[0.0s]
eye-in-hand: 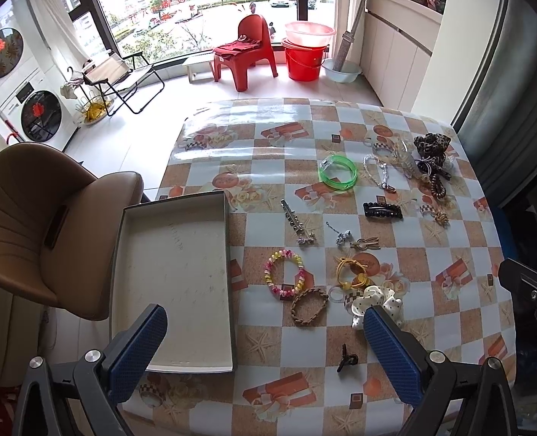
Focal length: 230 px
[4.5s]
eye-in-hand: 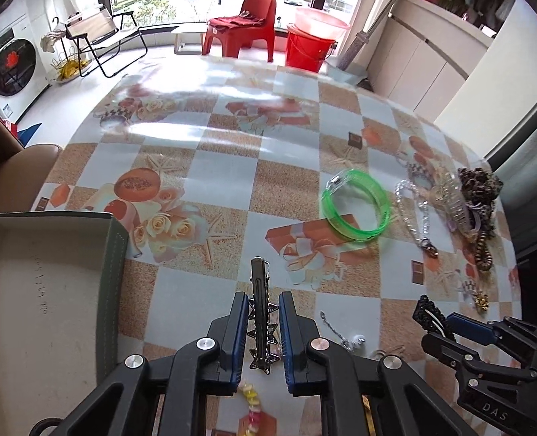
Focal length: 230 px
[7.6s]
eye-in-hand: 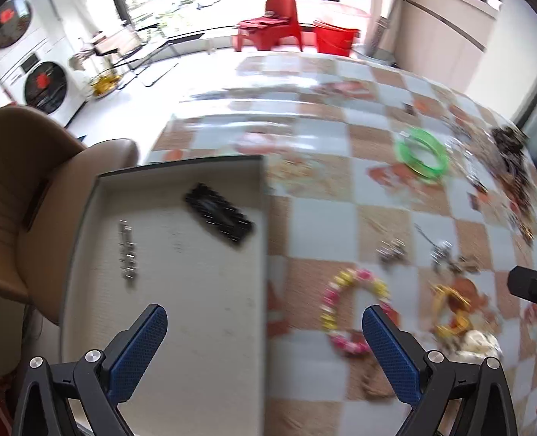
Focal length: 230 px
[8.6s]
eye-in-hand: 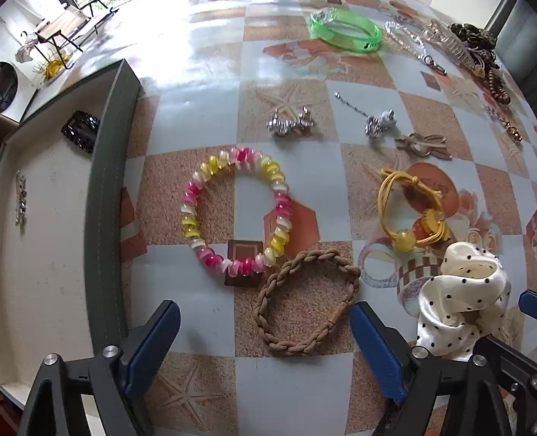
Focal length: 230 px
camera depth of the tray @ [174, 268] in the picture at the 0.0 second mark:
369 millimeters
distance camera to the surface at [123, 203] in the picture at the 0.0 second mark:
612 millimeters
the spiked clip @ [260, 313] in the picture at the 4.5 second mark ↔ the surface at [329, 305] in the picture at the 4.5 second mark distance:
92 millimeters
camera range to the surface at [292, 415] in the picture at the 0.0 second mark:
245 millimeters
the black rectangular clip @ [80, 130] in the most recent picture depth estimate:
146 millimeters
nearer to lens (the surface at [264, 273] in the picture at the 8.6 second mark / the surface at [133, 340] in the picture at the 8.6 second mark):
The surface at [133, 340] in the picture at the 8.6 second mark
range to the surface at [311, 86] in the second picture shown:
315 millimeters
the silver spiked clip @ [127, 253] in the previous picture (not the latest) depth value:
215 millimeters
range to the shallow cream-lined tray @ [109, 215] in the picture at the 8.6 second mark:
122 millimeters
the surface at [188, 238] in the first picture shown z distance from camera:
393 millimeters
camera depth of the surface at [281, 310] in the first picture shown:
332 millimeters
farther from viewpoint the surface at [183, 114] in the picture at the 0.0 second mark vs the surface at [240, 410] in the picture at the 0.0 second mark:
The surface at [183, 114] in the picture at the 0.0 second mark
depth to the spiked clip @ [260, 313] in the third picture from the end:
115 millimeters
